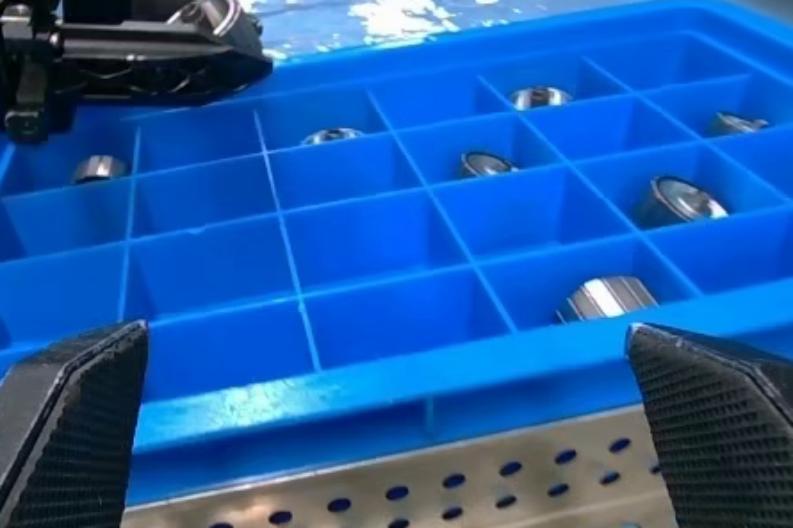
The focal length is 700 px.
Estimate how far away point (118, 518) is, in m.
0.088
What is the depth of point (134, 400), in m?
0.097
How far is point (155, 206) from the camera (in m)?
0.288
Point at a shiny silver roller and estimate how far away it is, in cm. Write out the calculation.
Position in the image: (622, 293)
Edge pixels: (565, 302), (648, 291)
Apparent span = sqrt((648 - 565)**2 + (302 - 291)**2) = 84 px
Physical span ~ 2.3 cm
Depth = focal length * physical span / apparent span = 700 * 2.3 / 84 = 19.2 cm
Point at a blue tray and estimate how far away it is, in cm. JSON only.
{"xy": [348, 300], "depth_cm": 21.6}
